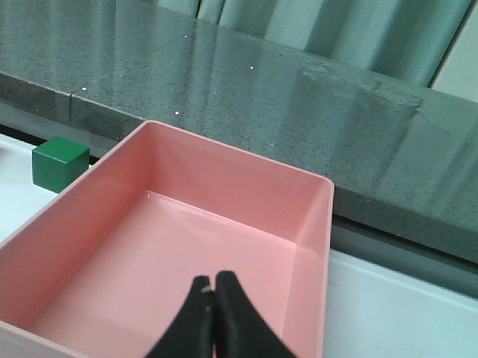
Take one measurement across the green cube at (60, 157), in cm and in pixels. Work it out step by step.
Real size ≈ 6.6 cm
Endpoints: (48, 189), (67, 140)
Size in pixels = √((67 - 48)² + (189 - 140)²) = 53 px
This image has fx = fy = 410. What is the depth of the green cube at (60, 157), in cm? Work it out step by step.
Depth = focal length · real size / size in pixels = 410 · 6.6 / 53 = 51.1 cm
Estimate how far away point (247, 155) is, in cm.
47.9
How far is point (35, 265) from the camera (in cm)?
33.8
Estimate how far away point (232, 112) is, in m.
0.608
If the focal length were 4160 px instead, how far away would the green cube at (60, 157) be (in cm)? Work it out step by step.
Depth = focal length · real size / size in pixels = 4160 · 6.6 / 53 = 518.0 cm
